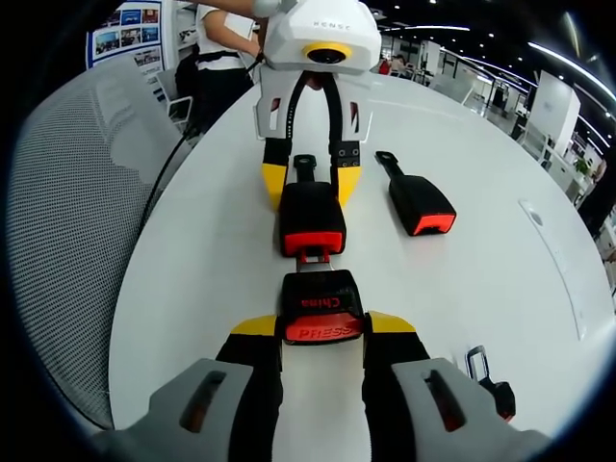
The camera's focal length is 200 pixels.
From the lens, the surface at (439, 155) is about 0.296 metres away.
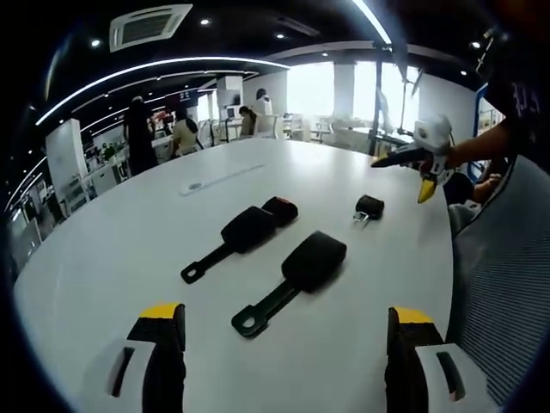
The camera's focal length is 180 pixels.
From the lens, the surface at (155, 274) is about 0.201 metres away.
